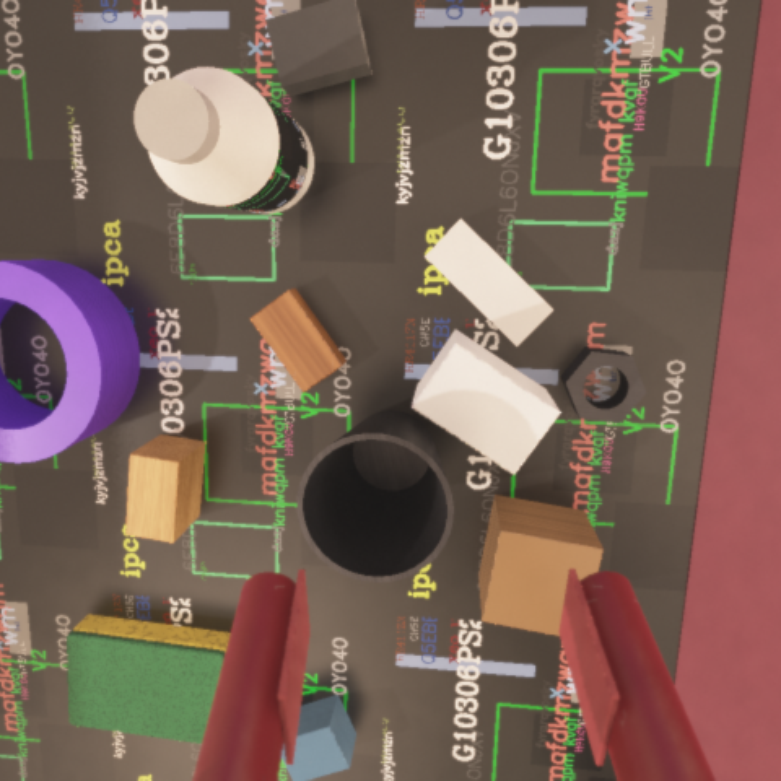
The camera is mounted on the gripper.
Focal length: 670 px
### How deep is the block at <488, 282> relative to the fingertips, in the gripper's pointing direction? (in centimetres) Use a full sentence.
The block at <488, 282> lies ahead of the gripper tips, along the gripper axis, by 24.7 centimetres.

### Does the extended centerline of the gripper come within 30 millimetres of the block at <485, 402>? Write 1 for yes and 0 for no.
0

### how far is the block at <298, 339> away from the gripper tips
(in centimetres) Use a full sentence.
The straight-line distance between the gripper tips and the block at <298, 339> is 25.8 centimetres.

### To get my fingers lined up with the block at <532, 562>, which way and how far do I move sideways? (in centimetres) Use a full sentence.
I need to move sideways to line up with the block at <532, 562>, and the move is 6.8 centimetres right.

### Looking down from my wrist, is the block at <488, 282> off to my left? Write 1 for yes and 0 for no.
0

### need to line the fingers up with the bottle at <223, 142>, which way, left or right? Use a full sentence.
With the gripper as reference, the bottle at <223, 142> sits to the left.

